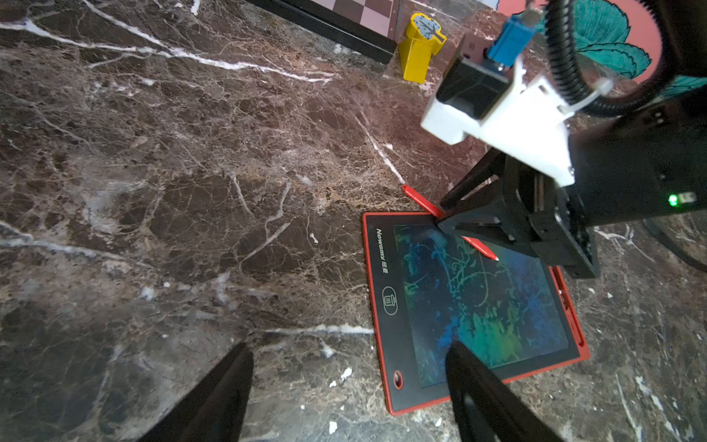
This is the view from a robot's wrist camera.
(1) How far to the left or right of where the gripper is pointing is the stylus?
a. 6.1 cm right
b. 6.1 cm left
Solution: a
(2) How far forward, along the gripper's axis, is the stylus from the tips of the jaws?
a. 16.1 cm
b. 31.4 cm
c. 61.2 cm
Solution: a
